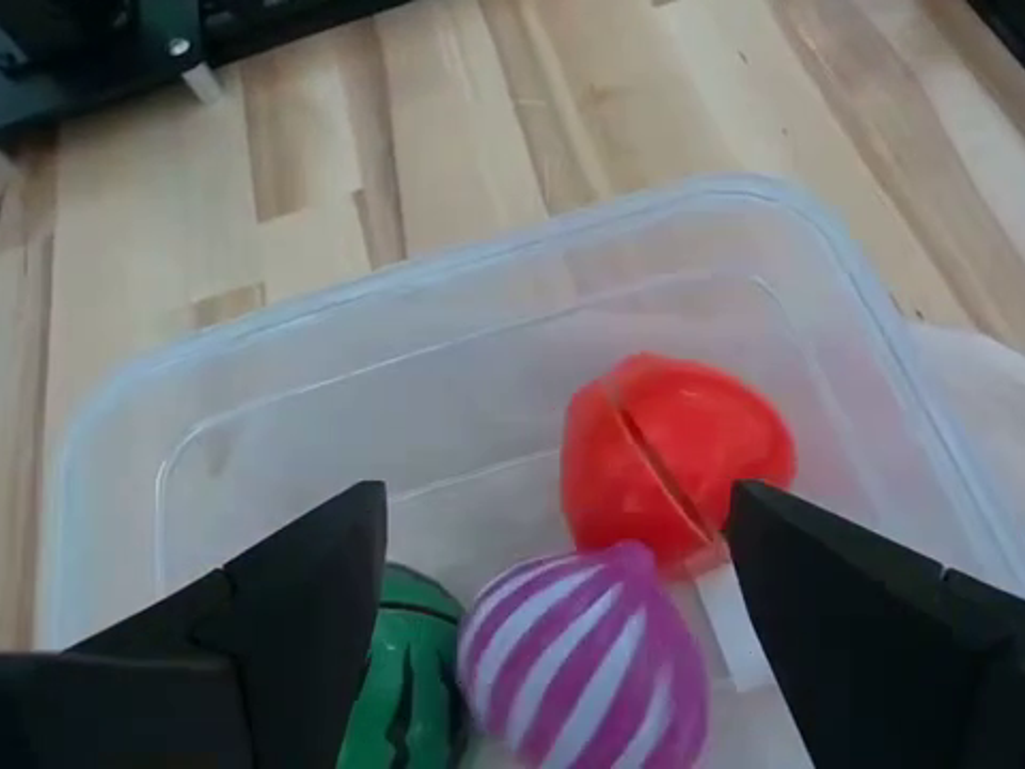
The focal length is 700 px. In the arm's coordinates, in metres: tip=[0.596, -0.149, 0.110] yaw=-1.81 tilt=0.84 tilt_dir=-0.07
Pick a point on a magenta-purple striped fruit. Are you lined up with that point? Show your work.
Magenta-purple striped fruit: pixel (581, 673)
Where the gripper would land, going straight down: (591, 570)
Offset right in the picture: about -0.002 m
Offset up in the picture: about -0.020 m
Picture right, in the arm's axes = (cos(yaw), sin(yaw)) = (cos(-1.81), sin(-1.81)) = (-0.237, -0.972)
Picture up, in the arm's axes = (-sin(yaw), cos(yaw)) = (0.972, -0.237)
Move = offset right * picture right + offset up * picture up = -0.002 * (-0.237, -0.972) + (-0.020) * (0.972, -0.237) = (-0.019, 0.007) m
Target = tip + move = (0.596, -0.149) + (-0.019, 0.007) = (0.577, -0.142) m
Length of the move = sqrt((-0.019)^2 + 0.007^2) = 0.02025 m
Lined up (within 0.02 m)? 0.02025 >= 0.02, so no
